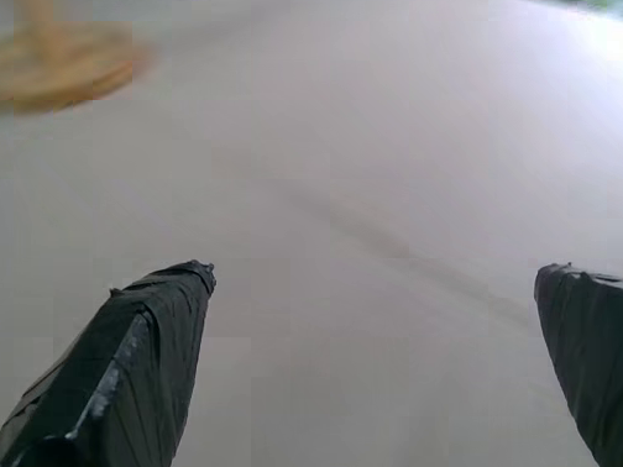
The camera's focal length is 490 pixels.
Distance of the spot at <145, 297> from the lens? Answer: 78 millimetres
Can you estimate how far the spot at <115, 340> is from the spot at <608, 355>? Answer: 73 millimetres
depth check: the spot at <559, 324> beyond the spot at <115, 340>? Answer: yep
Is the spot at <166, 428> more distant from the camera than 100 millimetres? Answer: nope
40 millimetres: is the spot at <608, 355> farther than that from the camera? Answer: yep
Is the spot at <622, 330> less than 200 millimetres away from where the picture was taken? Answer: yep
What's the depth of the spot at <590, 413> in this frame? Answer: 78 millimetres
